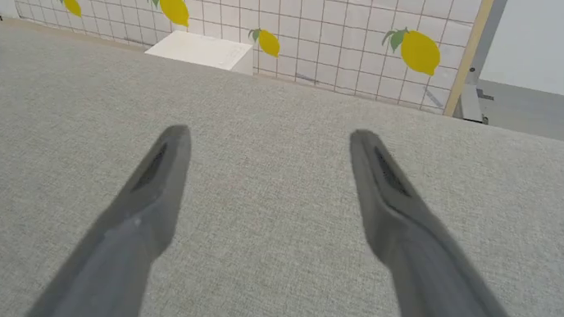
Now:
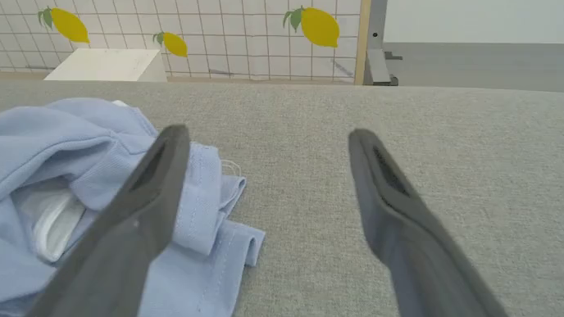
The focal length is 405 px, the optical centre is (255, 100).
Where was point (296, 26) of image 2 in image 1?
[395, 47]
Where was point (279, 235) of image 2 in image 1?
hidden
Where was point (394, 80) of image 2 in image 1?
[485, 120]
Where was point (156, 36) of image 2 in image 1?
[253, 32]
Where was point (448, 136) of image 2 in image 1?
out of view
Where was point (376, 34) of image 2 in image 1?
[473, 70]
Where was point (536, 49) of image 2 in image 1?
out of view
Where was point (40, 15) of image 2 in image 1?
out of view
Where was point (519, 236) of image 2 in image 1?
out of view
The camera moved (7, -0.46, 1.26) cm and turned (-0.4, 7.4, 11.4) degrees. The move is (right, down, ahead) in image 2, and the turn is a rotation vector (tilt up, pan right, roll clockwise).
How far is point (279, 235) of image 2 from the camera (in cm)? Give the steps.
In image 1: hidden, so can't triangulate
Estimated depth ≈ 24.6 cm
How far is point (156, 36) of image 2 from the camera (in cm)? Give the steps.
In image 1: (253, 32)
Lens distortion: small
Without the rotation = (253, 32) rotated by (0.4, -7.4, -11.4) degrees = (187, 35)
Parallax in x = 187 - 156 = 31 px
Pixels from centre = 187 - 255 = -68 px
Depth = (focal length * move right - pixels from centre * move ahead) / parallax = (405 * 7 - (-68) * 1.26) / 31 = (2835 - (-85.68)) / 31 = 2920.68 / 31 = 94.2 cm
